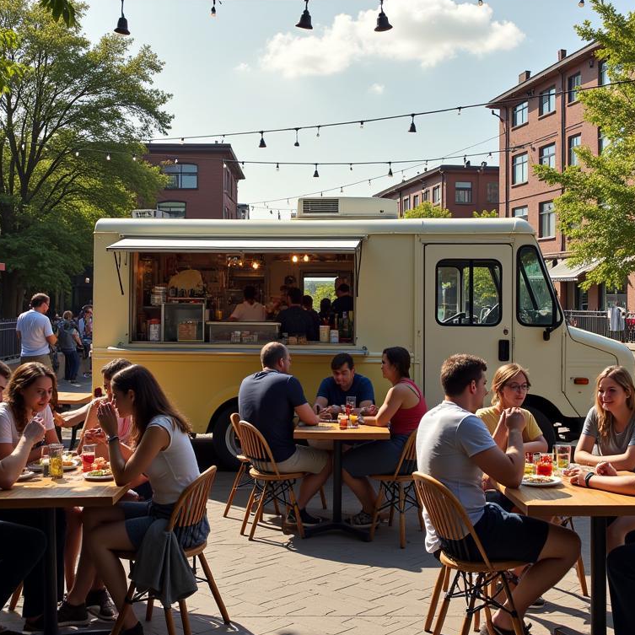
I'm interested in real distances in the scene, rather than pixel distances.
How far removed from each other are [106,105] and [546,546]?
3148 cm

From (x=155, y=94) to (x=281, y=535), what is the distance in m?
29.2

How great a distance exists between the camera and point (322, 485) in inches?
294

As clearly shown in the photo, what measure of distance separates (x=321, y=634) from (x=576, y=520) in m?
3.73

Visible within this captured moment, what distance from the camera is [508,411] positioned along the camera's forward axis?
488 cm

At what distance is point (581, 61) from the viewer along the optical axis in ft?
110

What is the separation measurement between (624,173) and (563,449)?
50.2 feet

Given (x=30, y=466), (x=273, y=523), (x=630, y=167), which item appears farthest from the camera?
(x=630, y=167)

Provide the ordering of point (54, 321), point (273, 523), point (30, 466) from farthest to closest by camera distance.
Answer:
point (54, 321) > point (273, 523) > point (30, 466)

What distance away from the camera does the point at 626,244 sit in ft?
66.8

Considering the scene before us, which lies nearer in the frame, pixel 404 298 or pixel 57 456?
pixel 57 456

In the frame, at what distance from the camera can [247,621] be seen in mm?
5064

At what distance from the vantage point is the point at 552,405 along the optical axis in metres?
9.44

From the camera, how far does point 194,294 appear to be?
10.9 m

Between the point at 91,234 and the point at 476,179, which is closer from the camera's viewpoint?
the point at 91,234

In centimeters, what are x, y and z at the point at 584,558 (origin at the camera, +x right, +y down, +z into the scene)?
(209, 189, 640)

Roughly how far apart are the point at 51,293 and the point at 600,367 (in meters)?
29.8

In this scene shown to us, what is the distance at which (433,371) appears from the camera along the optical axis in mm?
9649

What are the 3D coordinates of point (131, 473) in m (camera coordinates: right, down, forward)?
(-1.01, 0.86, 4.56)

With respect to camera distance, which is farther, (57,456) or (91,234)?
(91,234)

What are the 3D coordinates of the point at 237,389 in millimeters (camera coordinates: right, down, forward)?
(-929, 835, 9669)

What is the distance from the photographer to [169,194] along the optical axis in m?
54.3

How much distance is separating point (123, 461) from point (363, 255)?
5.60 m
